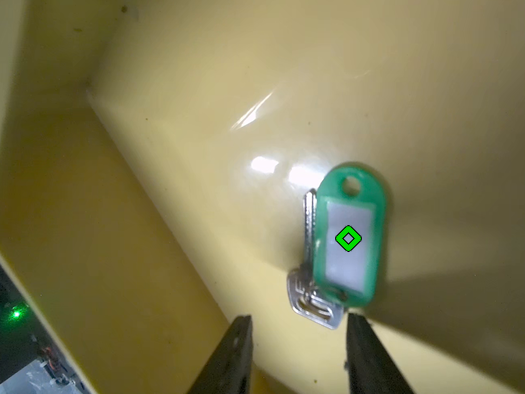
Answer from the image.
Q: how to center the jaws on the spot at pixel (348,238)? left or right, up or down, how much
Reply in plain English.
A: Move 1.9 cm to the right and 3.0 cm up to align with the spot at pixel (348,238).
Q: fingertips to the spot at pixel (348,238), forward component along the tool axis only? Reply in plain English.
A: The spot at pixel (348,238): 1.0 cm.
